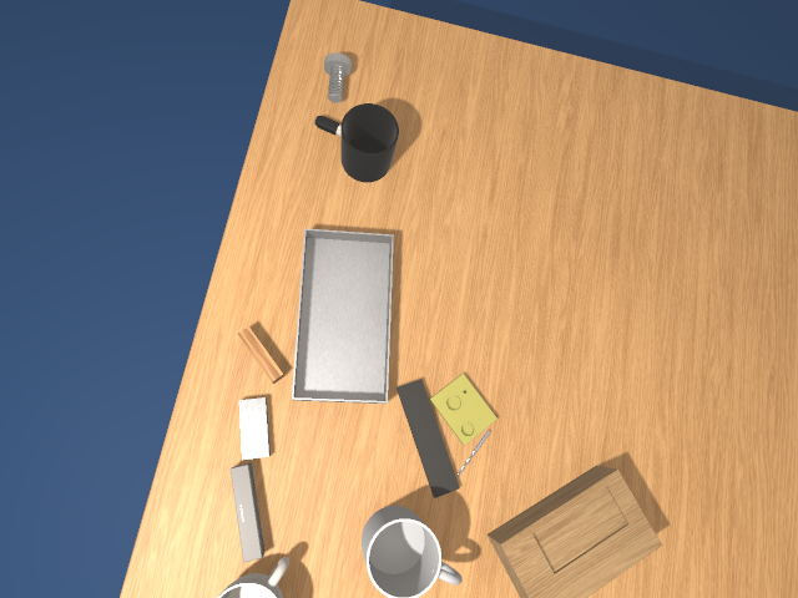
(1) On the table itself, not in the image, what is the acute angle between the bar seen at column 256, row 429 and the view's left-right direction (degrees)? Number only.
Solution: 83
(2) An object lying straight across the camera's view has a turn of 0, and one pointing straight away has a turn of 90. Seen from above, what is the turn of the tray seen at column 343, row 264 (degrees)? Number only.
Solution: 88
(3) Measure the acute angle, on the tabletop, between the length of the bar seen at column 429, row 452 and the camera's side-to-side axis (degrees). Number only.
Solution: 71
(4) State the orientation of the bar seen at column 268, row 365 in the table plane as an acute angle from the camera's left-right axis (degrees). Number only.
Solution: 53
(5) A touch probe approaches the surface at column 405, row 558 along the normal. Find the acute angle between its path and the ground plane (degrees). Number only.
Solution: 90
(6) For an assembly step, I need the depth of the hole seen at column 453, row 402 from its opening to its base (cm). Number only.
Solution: 0.5
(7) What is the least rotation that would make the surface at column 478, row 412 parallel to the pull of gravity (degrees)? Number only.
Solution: 90
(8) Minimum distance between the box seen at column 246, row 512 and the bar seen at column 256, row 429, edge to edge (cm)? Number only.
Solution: 0.5
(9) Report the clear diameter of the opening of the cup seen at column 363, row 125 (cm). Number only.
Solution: 6.7
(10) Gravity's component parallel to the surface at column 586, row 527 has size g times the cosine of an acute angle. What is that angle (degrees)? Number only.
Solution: 90
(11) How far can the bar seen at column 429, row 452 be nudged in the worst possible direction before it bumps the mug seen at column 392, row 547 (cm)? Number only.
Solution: 2.9
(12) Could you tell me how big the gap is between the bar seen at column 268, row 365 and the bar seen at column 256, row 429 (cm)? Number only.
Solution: 1.9
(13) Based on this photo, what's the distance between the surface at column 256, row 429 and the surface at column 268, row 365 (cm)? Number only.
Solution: 7.7
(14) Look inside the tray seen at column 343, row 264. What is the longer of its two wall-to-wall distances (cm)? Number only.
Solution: 21.2
